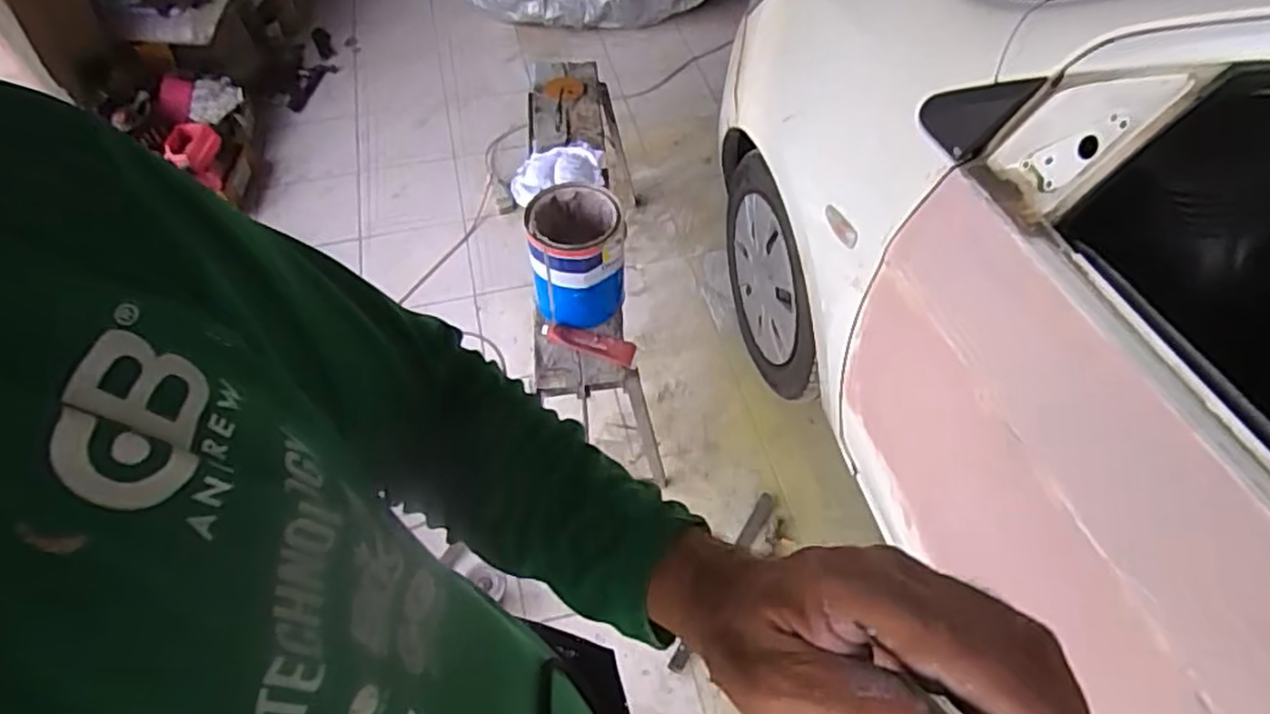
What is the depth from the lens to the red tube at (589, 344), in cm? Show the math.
Opposite edges: (542, 325), (634, 357)
Actual size across the view ≈ 17.7 cm
Apparent size = √((634 - 542)² + (357 - 325)²) = 97 px
Focal length ≈ 710 px
Distance = focal length · actual size / apparent size = 710 · 17.7 / 97 = 129.6 cm
